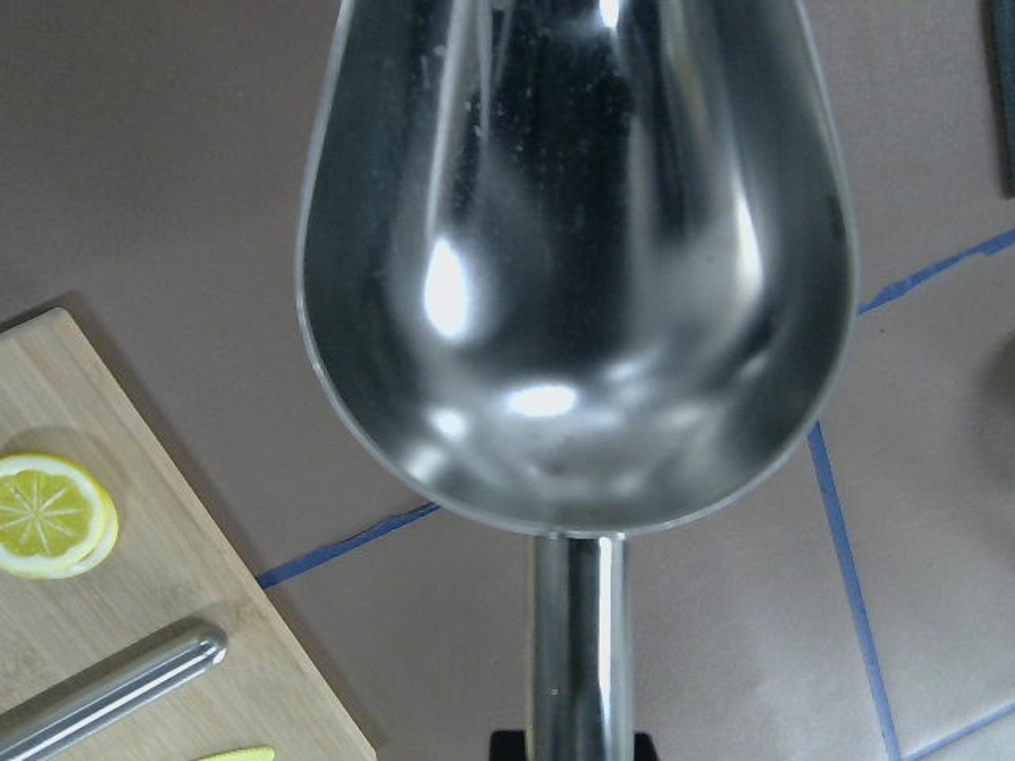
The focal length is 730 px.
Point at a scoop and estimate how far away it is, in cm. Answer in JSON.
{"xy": [576, 268], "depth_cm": 14.5}
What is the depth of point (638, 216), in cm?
14.5
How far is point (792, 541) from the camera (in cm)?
48.4
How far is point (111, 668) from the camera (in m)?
0.388
